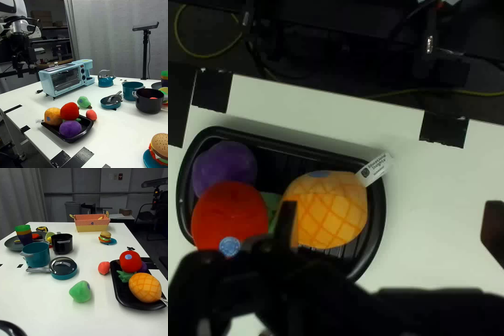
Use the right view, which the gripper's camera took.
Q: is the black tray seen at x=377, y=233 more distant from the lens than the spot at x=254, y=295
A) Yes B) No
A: A)
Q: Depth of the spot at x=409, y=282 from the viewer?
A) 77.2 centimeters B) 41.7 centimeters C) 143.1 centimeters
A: B)
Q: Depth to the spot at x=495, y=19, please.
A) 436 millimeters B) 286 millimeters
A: A)
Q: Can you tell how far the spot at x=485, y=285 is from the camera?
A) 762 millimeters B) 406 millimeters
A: B)
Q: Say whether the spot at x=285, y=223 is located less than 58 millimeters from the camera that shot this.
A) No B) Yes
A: A)
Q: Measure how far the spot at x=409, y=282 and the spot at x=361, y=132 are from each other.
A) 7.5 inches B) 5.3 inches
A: A)
